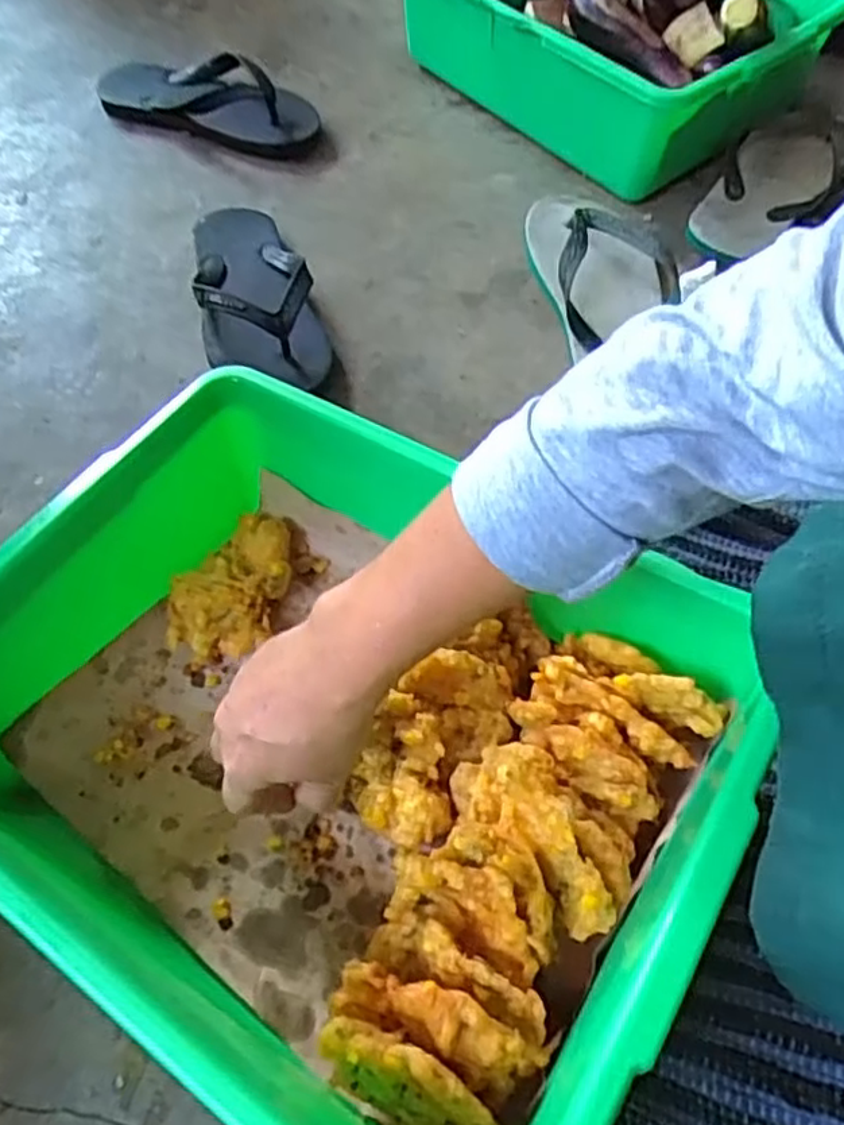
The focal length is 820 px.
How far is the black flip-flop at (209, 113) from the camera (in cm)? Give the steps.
Edges: (101, 76), (322, 135)
Real span ≈ 23.6 cm
Span in the image = √((322 − 101)² + (135 − 76)²) = 229 px
Depth = focal length × real span ÷ span in the image = 820 × 23.6 ÷ 229 = 84.5 cm
